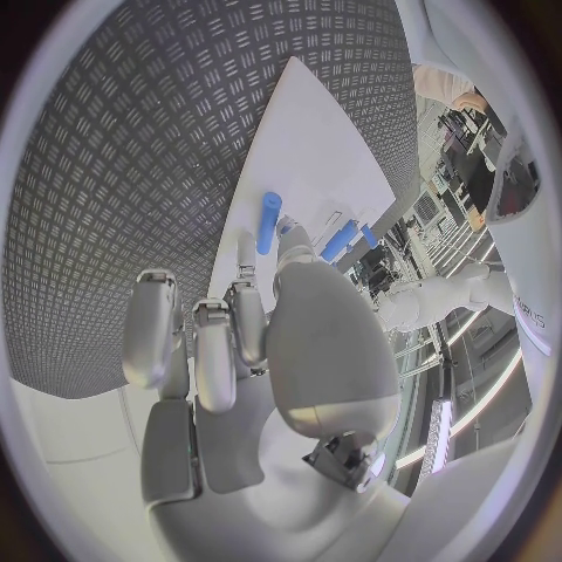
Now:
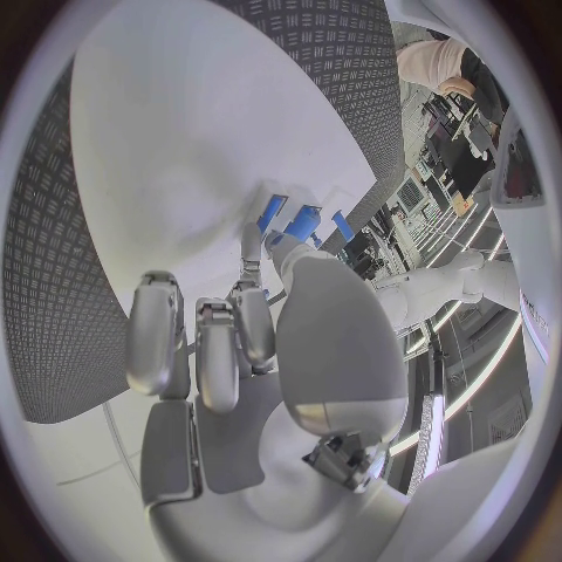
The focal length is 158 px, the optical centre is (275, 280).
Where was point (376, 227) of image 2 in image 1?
[392, 239]
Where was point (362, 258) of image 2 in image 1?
[377, 269]
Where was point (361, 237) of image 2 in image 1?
[377, 248]
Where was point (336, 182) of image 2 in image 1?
[367, 202]
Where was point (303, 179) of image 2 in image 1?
[348, 200]
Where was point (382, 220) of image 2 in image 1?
[398, 233]
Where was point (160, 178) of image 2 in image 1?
[281, 189]
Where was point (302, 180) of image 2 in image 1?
[348, 201]
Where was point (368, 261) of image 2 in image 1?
[383, 273]
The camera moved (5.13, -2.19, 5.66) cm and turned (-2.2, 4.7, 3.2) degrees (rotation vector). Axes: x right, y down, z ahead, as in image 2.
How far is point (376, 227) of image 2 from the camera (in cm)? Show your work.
Match in image 1: (392, 239)
Lens distortion: too large to triangulate
Depth by eye ≈ 69.9 cm
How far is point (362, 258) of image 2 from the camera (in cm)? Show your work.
Match in image 1: (377, 269)
Lens distortion: too large to triangulate
Depth by eye ≈ 163.3 cm
